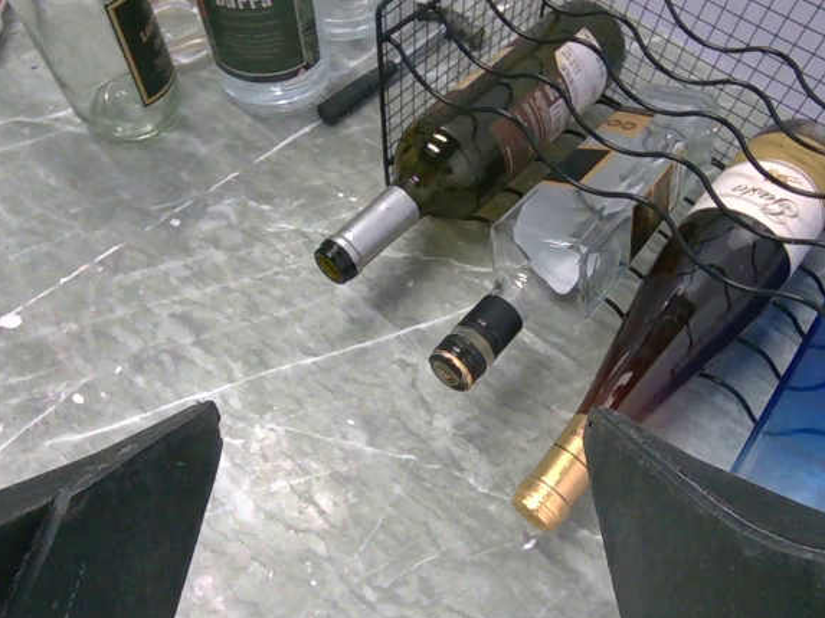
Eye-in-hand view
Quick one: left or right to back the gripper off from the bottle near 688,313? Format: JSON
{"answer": "left"}
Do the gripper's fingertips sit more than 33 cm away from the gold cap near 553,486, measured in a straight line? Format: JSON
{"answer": false}
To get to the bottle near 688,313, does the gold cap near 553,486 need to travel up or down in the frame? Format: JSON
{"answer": "up"}
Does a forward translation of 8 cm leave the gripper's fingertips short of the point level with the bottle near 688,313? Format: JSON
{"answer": true}
